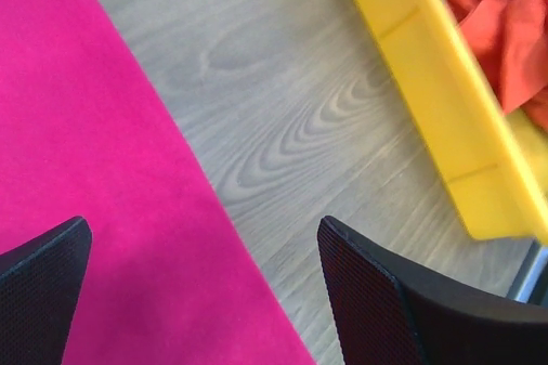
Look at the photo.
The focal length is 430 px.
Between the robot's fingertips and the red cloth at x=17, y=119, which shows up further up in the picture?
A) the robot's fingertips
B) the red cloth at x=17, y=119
B
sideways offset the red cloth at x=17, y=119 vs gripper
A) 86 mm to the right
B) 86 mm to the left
B
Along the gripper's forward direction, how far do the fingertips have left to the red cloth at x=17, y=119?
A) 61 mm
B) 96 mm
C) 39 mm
A
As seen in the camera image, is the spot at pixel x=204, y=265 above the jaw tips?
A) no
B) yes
A
